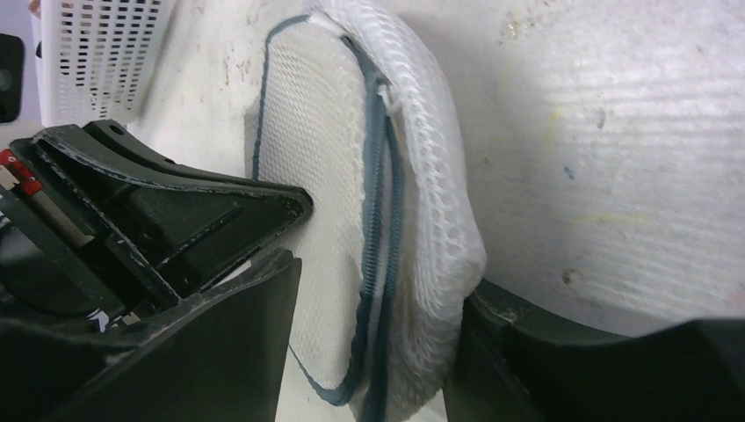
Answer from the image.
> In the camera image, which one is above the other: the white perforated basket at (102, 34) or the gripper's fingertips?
the white perforated basket at (102, 34)
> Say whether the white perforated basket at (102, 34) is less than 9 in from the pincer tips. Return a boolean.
false
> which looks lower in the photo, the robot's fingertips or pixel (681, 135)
the robot's fingertips
